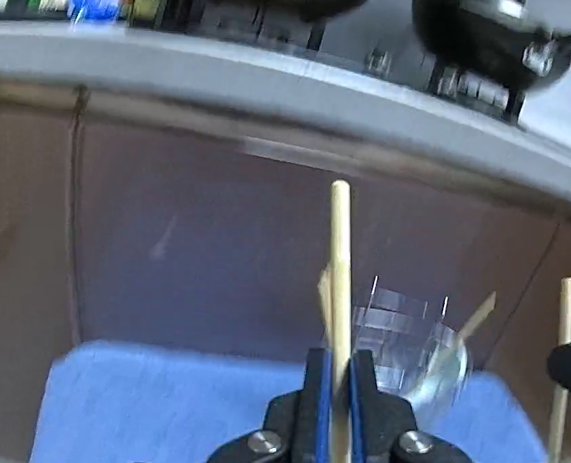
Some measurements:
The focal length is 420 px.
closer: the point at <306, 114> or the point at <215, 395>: The point at <306, 114>
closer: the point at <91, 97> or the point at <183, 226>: The point at <91, 97>
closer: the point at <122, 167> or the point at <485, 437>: The point at <122, 167>
